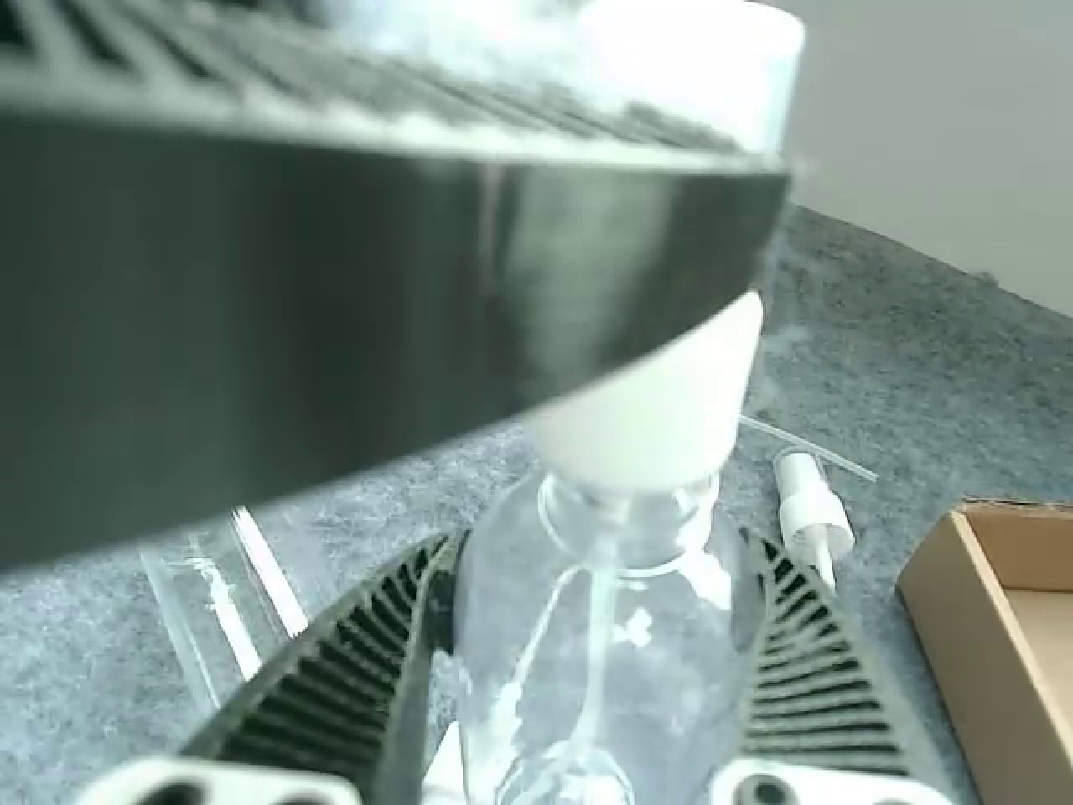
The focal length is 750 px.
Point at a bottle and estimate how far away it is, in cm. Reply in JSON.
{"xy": [609, 604], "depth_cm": 9.1}
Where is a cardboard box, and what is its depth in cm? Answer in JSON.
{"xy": [984, 586], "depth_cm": 22.1}
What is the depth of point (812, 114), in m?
0.437
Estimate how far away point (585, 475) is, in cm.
8.2
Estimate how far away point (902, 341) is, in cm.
38.1
